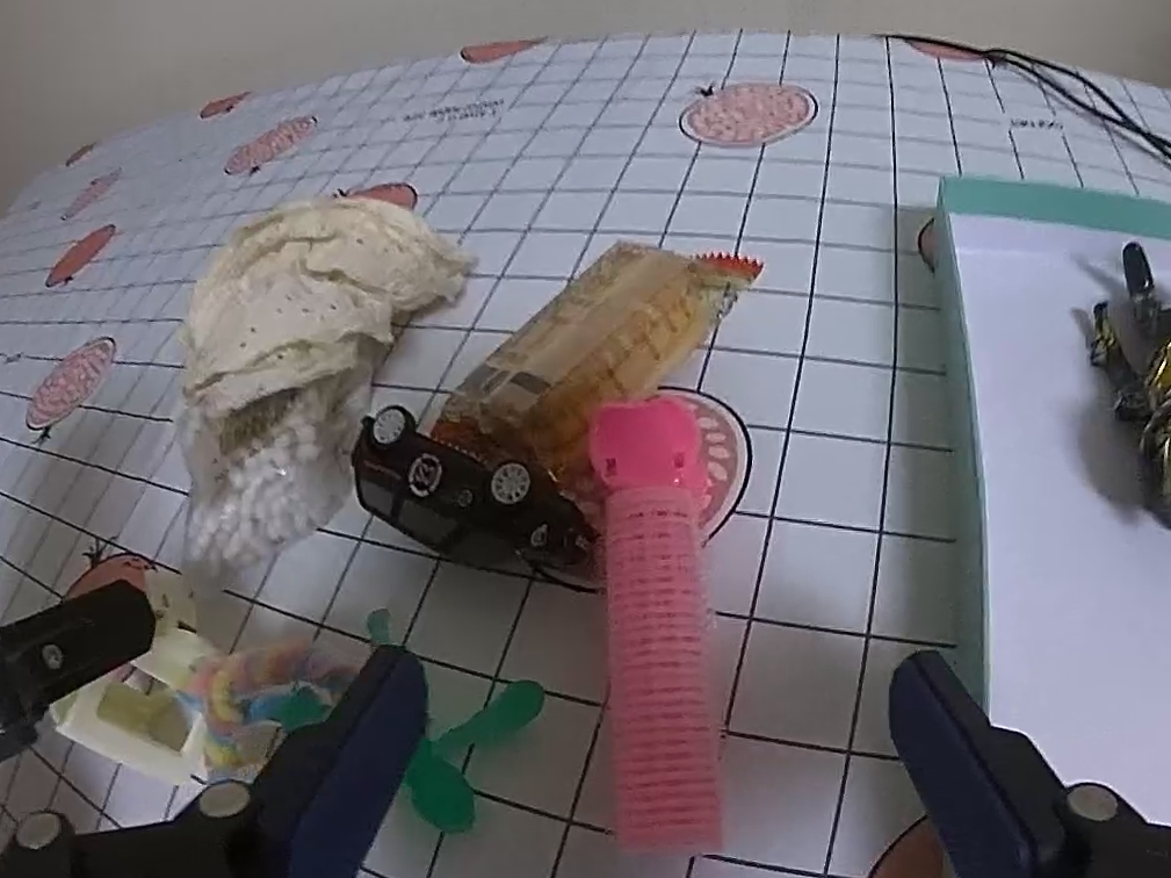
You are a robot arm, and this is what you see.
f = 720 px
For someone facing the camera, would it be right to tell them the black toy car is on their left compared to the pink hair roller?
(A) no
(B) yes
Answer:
A
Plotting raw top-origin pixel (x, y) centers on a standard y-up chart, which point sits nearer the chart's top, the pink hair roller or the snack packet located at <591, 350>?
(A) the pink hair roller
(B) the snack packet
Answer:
A
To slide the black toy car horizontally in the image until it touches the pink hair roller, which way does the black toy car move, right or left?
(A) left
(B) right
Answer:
B
